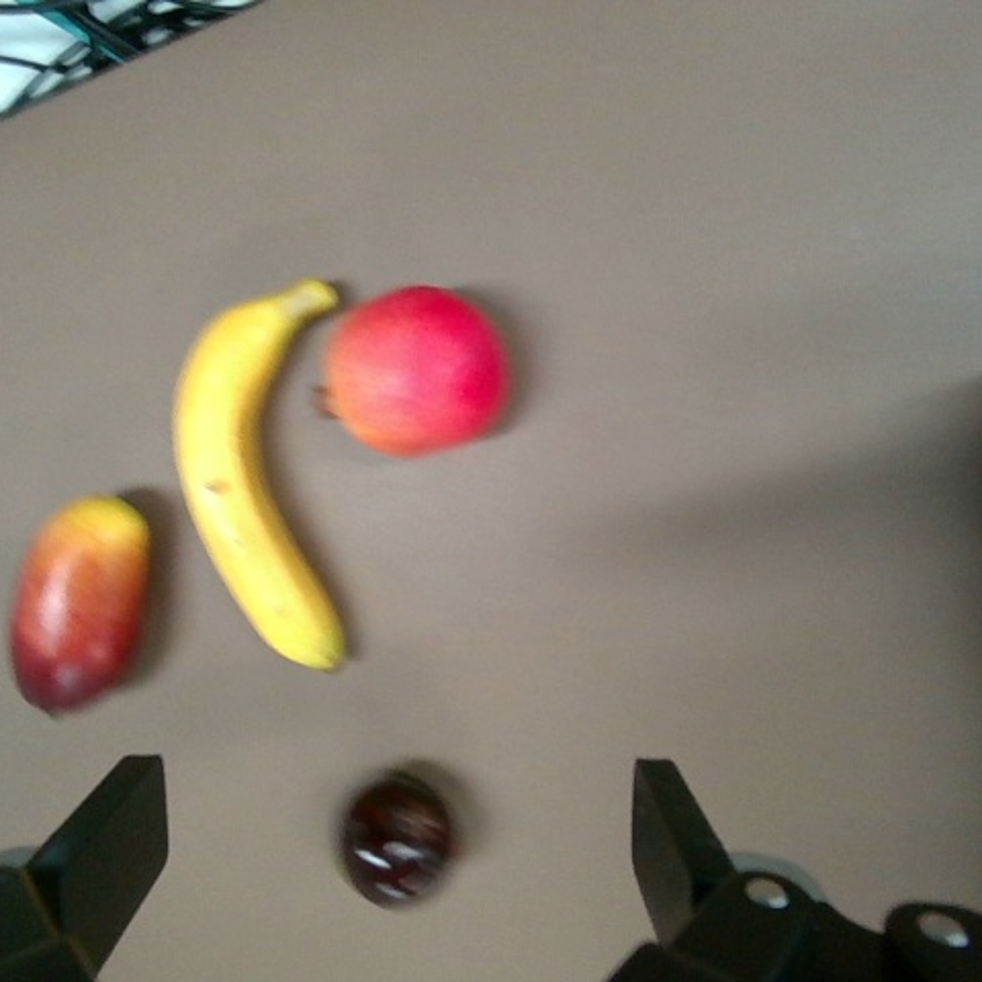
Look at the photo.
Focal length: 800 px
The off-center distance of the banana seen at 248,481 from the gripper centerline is 8.7 centimetres left.
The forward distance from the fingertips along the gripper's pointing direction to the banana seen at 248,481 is 22.4 centimetres.
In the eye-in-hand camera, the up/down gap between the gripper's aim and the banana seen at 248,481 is 5.2 centimetres up.
